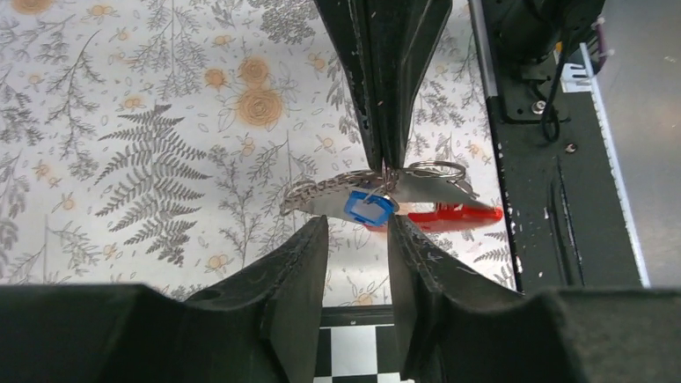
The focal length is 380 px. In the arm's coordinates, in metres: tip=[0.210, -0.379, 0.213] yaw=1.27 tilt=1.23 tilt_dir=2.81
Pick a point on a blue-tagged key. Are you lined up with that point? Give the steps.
Blue-tagged key: at (370, 209)
Going straight down, the gripper lands at: (354, 226)
Gap right in the picture: about 0.006 m
Gap up in the picture: about 0.006 m
Picture right, in the arm's axes = (cos(yaw), sin(yaw)) = (cos(1.27), sin(1.27)) = (0.296, 0.955)
Picture up, in the arm's axes = (-sin(yaw), cos(yaw)) = (-0.955, 0.296)
Move = gap right * picture right + gap up * picture up = 0.006 * (0.296, 0.955) + 0.006 * (-0.955, 0.296) = (-0.004, 0.008) m
New position = tip + move = (0.210, -0.379) + (-0.004, 0.008) = (0.206, -0.371) m
Length of the move = sqrt((-0.004)^2 + 0.008^2) = 0.009 m
Lined up (within 0.02 m)? 0.009 < 0.02, so yes
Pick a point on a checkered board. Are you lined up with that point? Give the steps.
Checkered board: at (357, 347)
Going straight down, the gripper lands at: (354, 226)
Gap right in the picture: about 0.015 m
Gap up in the picture: about -0.058 m
Picture right, in the arm's axes = (cos(yaw), sin(yaw)) = (cos(1.27), sin(1.27)) = (0.296, 0.955)
Picture up, in the arm's axes = (-sin(yaw), cos(yaw)) = (-0.955, 0.296)
Move = gap right * picture right + gap up * picture up = 0.015 * (0.296, 0.955) + (-0.058) * (-0.955, 0.296) = (0.060, -0.003) m
New position = tip + move = (0.210, -0.379) + (0.060, -0.003) = (0.270, -0.382) m
Length of the move = sqrt(0.060^2 + (-0.003)^2) = 0.060 m
Lined up (within 0.02 m)? 0.060 >= 0.02, so no
